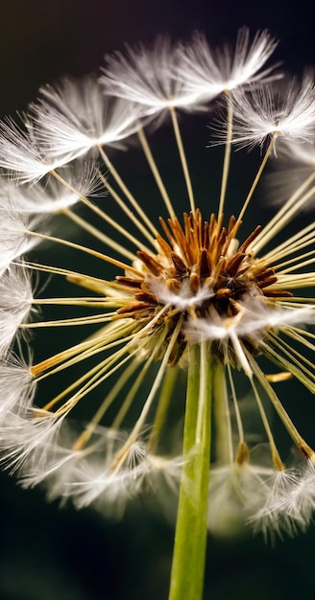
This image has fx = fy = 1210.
Prompt: What's the z-distance of the dandelion seed seen at (226, 63) from the camera?
Response: 112 millimetres

Prompt: What's the depth of the brown seed cluster in this frame?
Response: 97 millimetres

Prompt: 50 millimetres: is the surface at (241, 135) farther than that from the camera? Yes or no?
Response: yes

